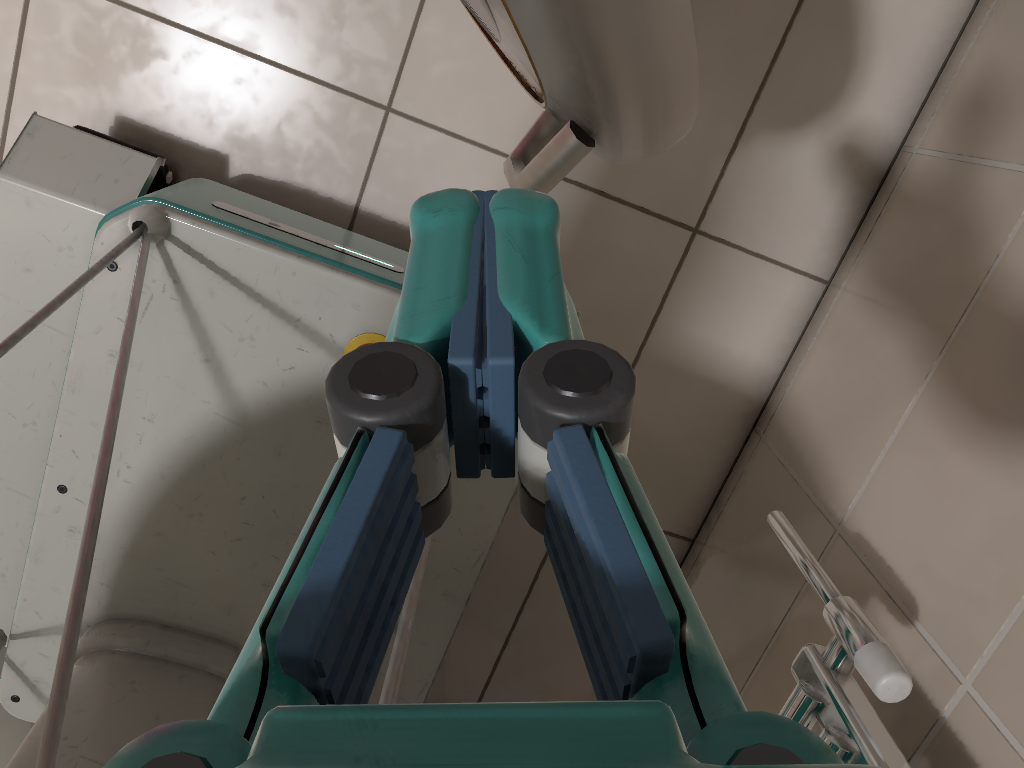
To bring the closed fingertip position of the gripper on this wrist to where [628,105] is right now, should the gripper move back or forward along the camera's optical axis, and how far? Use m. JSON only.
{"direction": "forward", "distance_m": 0.116}

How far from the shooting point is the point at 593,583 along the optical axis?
0.284ft

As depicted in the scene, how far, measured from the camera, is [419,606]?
82.4 centimetres

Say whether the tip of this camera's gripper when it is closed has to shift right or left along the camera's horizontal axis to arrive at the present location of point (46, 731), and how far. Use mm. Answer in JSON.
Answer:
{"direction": "left", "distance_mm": 168}

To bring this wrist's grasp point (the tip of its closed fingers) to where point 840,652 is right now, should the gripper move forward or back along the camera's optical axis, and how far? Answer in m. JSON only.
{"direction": "forward", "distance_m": 0.414}

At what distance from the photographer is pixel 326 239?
0.697 metres

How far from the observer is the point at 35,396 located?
2.377ft

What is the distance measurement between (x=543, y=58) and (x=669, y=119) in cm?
4.6

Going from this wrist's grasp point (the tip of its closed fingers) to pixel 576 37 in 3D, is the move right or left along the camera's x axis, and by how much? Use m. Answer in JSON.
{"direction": "right", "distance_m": 0.022}

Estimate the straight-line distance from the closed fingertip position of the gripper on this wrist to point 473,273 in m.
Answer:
0.016

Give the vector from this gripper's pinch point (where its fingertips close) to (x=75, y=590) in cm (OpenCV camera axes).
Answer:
(-18.3, 10.4, 21.4)

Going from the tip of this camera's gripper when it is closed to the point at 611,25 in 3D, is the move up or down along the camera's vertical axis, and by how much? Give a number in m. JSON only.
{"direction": "up", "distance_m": 0.078}

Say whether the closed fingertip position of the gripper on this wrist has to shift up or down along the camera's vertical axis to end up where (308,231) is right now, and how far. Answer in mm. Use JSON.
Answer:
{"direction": "up", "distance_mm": 116}

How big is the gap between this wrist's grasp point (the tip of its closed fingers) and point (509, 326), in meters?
0.026

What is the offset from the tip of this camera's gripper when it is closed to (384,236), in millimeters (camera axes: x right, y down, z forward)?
(-128, -138, 708)

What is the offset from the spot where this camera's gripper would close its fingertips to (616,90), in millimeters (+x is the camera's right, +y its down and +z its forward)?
(35, -73, 107)

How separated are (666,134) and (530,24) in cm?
6.8

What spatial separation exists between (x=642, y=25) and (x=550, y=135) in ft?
0.659

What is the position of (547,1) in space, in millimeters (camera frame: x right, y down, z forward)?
(9, -101, 215)

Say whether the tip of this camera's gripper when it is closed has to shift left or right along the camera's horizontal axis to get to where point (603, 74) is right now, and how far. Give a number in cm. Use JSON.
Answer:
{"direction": "right", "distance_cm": 3.1}
